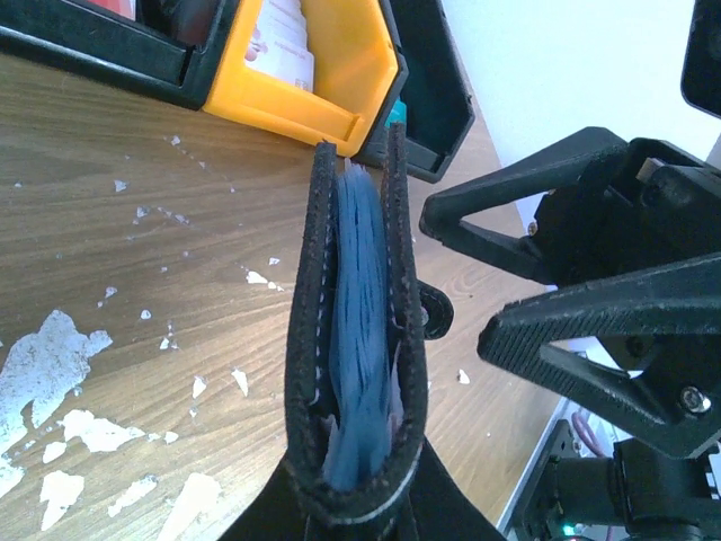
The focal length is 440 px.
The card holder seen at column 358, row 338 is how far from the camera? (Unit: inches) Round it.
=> Roughly 2 in.
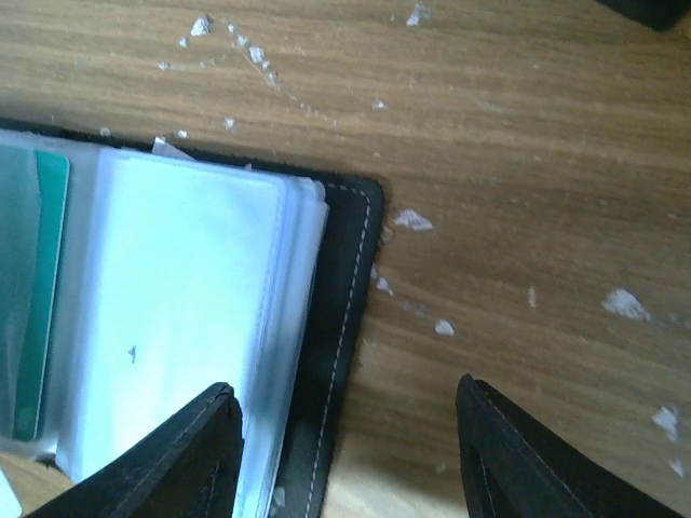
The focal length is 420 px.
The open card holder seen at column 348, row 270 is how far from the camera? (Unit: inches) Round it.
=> Roughly 4 in.
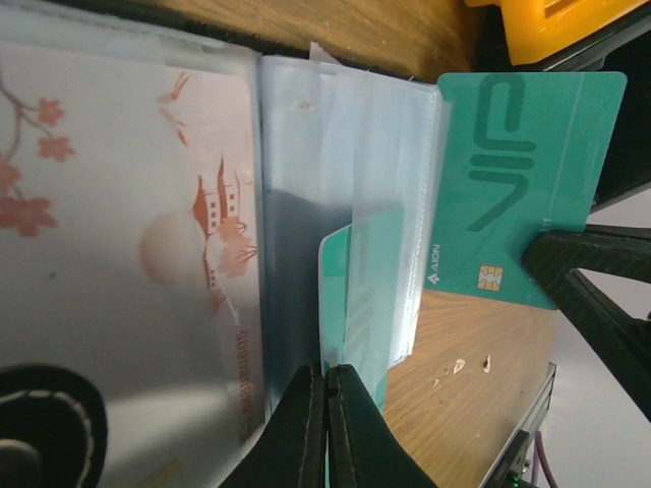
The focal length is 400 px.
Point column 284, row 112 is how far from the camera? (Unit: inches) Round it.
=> Roughly 3 in.
